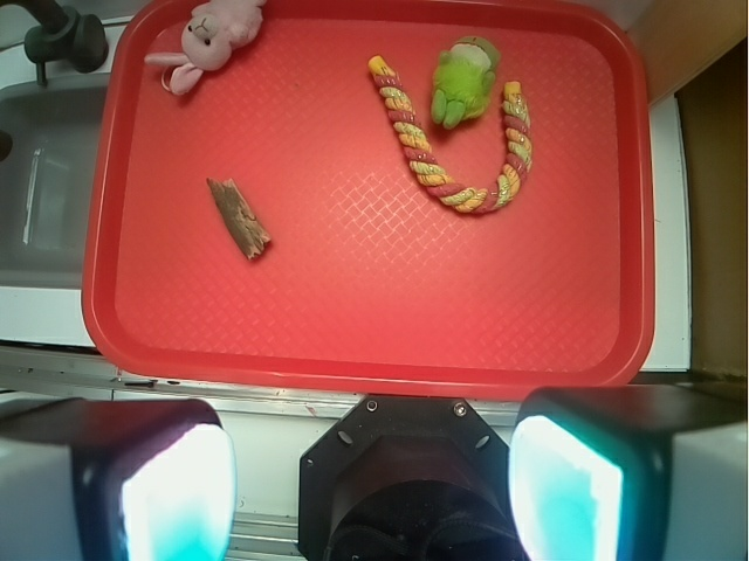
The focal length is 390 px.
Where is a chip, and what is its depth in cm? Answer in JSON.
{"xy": [236, 217], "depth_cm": 27.1}
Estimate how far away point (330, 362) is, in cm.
27.8
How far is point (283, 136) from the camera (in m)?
0.292
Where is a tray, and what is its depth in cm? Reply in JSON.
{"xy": [352, 339], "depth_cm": 28.0}
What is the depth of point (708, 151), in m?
0.260
